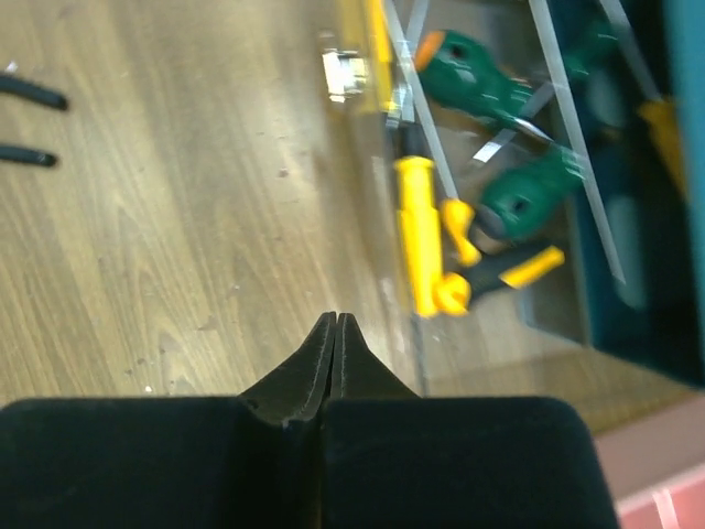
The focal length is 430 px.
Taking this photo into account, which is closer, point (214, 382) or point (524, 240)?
point (524, 240)

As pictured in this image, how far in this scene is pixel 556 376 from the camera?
34.8cm

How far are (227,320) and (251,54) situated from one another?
189 millimetres

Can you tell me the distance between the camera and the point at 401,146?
22.1 centimetres

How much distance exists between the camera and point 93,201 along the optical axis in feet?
0.96

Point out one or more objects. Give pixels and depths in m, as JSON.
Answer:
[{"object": "yellow screwdriver", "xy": [418, 234], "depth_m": 0.219}]

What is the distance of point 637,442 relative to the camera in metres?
0.33

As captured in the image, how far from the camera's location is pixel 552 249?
0.766ft

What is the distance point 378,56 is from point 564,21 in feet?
0.36

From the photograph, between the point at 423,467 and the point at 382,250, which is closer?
the point at 423,467

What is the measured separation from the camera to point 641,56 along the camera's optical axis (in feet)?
0.71

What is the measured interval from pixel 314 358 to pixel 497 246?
0.507 ft

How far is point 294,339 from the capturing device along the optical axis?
1.043 ft

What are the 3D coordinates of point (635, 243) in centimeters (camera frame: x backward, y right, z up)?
(-25.3, 16.5, 1.4)

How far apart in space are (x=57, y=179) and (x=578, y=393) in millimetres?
423

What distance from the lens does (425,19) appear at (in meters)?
0.23

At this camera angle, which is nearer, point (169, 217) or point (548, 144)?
point (548, 144)

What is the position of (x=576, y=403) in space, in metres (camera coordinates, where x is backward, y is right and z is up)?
(-0.352, 0.181, -0.112)
